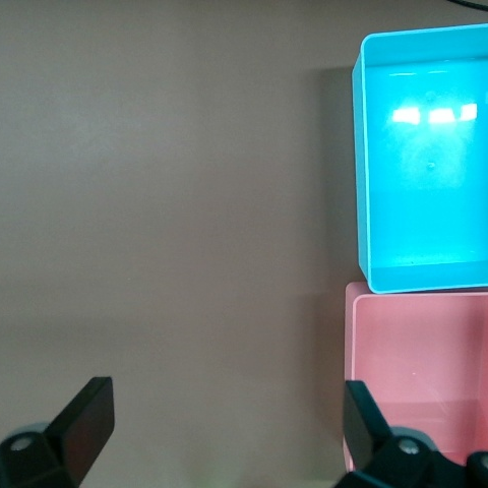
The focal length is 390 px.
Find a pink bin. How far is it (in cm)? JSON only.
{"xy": [441, 360], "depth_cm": 63.0}
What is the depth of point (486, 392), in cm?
62.1
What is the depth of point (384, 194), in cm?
59.2
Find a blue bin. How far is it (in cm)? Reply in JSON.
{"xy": [460, 104], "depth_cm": 56.8}
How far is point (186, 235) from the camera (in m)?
0.61
